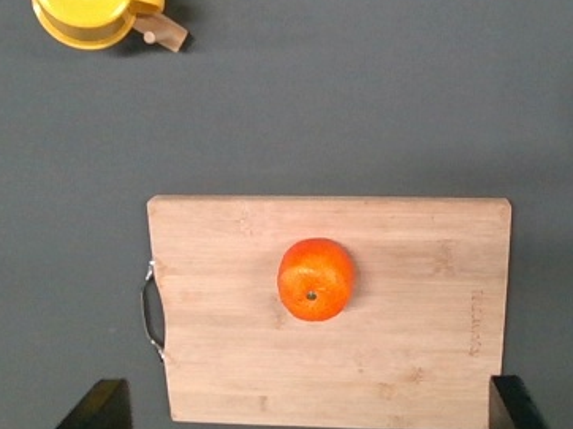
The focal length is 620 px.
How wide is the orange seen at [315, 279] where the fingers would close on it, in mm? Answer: 66 mm
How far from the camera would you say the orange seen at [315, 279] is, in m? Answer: 0.514 m
